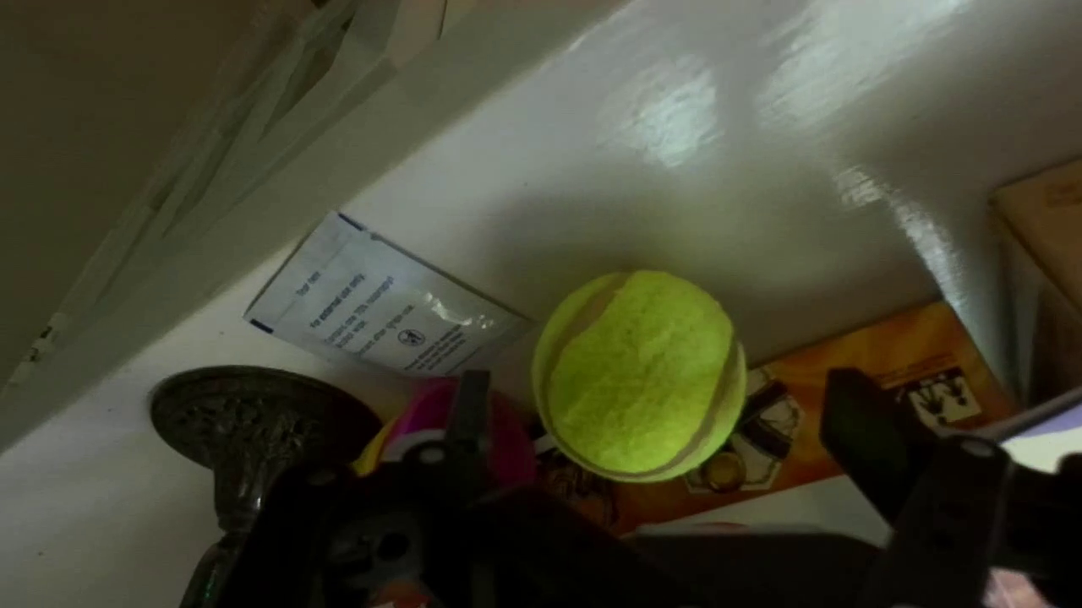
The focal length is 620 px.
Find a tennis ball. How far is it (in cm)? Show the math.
Position in the image: (639, 376)
Endpoints: (531, 377), (747, 377)
Size in the image = 747 - 531 = 216 px
Real size ≈ 6.1 cm
Distance = focal length * real size / size in the image = 620 * 6.1 / 216 = 17.5 cm
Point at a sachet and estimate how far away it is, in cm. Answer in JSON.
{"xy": [385, 299], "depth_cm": 20.4}
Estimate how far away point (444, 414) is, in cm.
22.9
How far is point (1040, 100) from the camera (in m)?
0.155
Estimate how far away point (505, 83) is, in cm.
14.9
